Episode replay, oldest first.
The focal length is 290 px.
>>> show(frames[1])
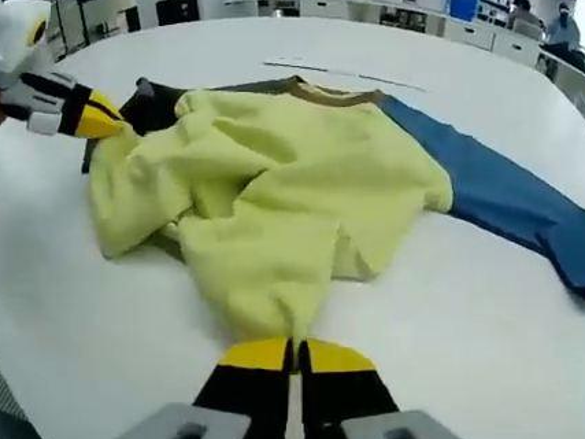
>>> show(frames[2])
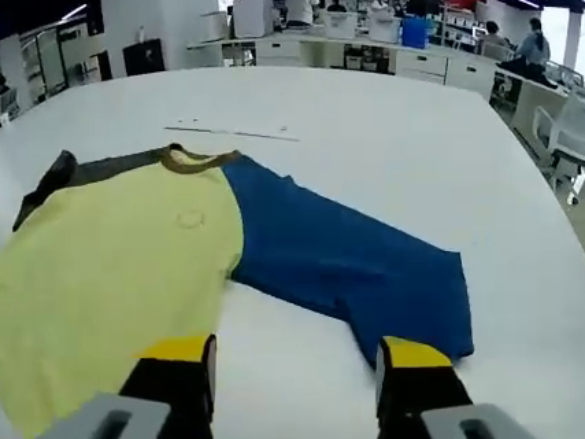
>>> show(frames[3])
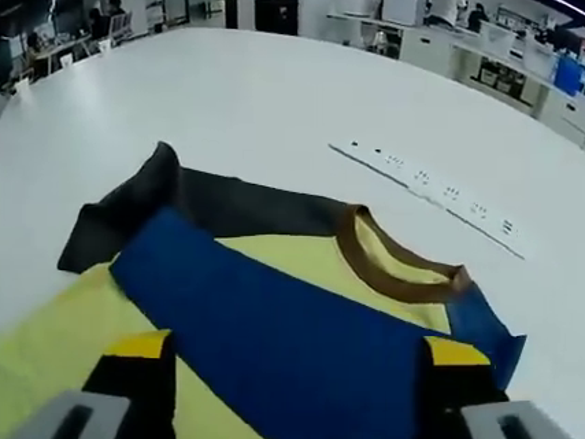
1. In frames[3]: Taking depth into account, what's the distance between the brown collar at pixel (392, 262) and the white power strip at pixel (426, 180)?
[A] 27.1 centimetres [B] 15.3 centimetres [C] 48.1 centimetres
[B] 15.3 centimetres
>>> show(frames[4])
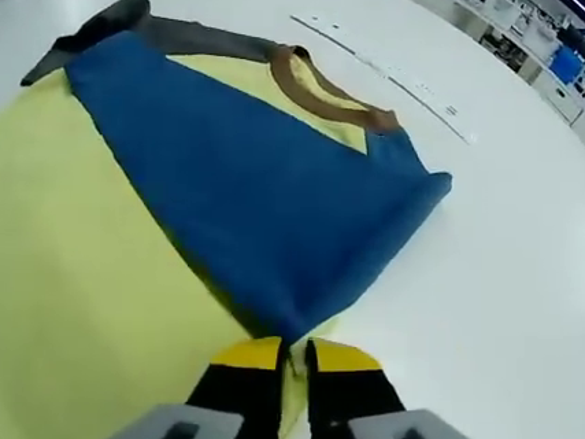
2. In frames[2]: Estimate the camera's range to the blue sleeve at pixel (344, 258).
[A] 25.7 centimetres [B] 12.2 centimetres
[A] 25.7 centimetres
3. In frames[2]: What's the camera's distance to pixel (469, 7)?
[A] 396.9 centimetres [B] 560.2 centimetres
[A] 396.9 centimetres
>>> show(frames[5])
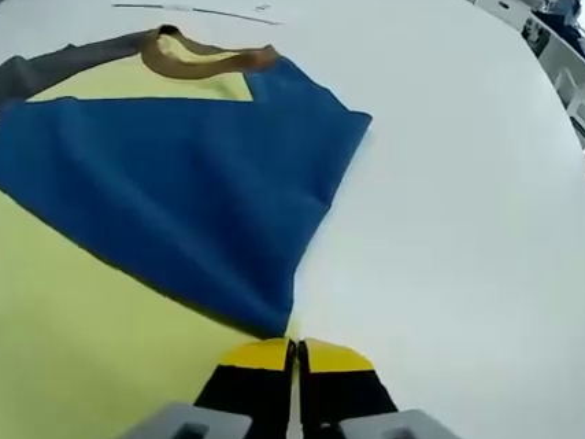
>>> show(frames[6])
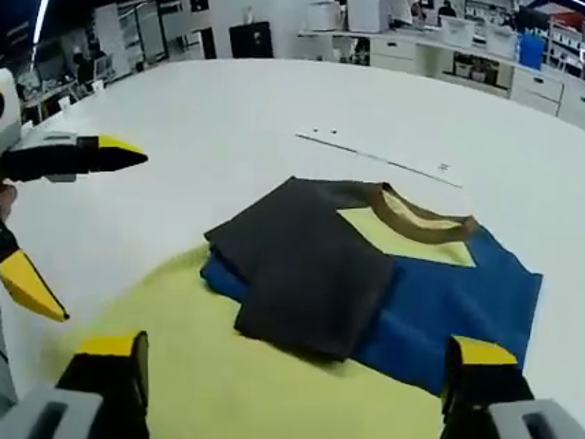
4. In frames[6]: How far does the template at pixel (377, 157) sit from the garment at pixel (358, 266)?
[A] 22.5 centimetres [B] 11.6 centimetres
[A] 22.5 centimetres
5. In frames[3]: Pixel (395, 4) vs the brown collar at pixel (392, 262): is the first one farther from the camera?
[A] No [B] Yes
[B] Yes
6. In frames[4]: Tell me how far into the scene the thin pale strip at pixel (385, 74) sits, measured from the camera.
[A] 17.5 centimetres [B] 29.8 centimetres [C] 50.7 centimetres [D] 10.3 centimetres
[B] 29.8 centimetres
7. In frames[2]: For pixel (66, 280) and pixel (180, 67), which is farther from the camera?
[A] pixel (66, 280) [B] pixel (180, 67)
[B] pixel (180, 67)
